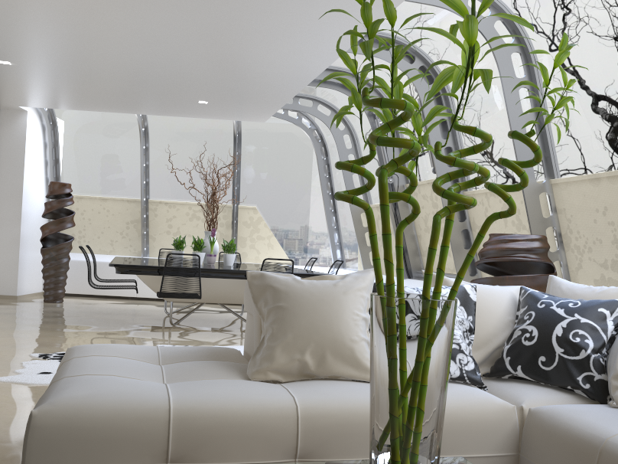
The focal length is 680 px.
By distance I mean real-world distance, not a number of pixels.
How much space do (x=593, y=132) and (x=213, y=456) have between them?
4.00 meters

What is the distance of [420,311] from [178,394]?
4.29 feet

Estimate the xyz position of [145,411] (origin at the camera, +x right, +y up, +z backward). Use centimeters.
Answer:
(-56, -62, -234)

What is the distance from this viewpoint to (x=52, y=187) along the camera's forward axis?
10.3 meters

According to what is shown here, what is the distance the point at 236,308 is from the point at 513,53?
6571 mm

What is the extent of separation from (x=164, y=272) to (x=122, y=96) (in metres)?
3.18

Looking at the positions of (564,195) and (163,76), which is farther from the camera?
(163,76)

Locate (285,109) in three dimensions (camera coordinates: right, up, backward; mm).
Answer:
(-362, 1906, -10684)

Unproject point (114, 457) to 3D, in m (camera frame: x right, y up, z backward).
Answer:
(-0.65, -0.76, -2.28)

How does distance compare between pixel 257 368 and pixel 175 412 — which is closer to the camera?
pixel 175 412

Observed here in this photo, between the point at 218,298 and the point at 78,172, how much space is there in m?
4.92

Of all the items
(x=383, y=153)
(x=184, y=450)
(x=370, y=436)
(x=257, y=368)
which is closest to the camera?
(x=370, y=436)

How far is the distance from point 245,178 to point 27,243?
11.9 feet

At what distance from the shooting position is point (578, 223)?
5392mm

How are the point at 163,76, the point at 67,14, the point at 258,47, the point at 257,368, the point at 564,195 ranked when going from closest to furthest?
the point at 257,368, the point at 564,195, the point at 67,14, the point at 258,47, the point at 163,76

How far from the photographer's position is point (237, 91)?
8.35m

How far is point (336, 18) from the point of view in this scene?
18.1 feet

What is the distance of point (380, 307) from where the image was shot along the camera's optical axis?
1514 mm

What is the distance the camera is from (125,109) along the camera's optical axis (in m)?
10.0

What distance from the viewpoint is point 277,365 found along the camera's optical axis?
2840 millimetres

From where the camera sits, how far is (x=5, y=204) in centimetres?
1059

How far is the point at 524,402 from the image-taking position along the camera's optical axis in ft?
8.98

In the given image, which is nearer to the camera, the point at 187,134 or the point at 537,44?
the point at 537,44
